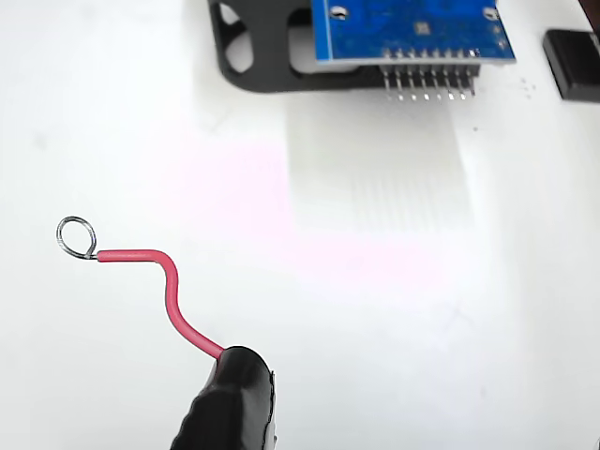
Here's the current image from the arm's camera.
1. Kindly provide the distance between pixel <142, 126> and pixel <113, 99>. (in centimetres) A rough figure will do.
3 cm.
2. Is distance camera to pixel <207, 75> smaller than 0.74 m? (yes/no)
Yes.
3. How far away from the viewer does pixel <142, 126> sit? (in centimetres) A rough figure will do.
33 cm.
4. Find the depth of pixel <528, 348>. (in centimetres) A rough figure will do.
27 cm.
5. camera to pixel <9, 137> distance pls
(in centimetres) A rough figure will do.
33 cm.
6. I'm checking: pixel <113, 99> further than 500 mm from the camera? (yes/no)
No.
